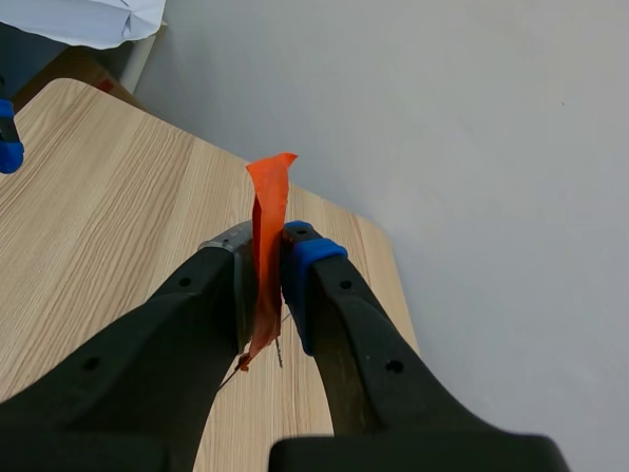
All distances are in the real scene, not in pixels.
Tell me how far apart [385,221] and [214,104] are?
0.432 meters

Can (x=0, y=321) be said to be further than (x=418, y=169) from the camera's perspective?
No

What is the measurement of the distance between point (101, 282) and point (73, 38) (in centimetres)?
42.0

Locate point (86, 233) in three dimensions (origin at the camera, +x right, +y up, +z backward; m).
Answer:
(-0.238, 0.002, -0.430)

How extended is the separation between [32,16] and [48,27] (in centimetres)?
2.1

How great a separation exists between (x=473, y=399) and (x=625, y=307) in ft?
1.119

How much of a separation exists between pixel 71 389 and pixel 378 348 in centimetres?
4.6

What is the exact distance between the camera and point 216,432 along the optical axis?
0.373m

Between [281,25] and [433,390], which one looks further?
[281,25]

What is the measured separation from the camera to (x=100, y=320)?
379mm

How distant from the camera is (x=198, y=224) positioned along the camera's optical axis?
53.4 cm

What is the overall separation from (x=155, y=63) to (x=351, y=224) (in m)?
0.564

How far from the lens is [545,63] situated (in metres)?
0.587

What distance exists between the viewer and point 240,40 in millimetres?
784

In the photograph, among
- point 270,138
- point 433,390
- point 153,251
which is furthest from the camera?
point 270,138

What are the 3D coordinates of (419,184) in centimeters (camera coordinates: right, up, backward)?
(18.8, 9.3, -73.7)

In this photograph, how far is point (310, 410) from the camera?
444mm

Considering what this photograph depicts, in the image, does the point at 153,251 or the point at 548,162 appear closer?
the point at 153,251

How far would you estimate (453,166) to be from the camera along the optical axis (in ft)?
2.292

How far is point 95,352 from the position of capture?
0.066 meters

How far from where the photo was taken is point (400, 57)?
669 mm

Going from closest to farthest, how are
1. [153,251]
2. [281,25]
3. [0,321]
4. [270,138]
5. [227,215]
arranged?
[0,321] < [153,251] < [227,215] < [281,25] < [270,138]

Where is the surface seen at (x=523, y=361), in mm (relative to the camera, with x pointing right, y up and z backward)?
(393, -236, -772)
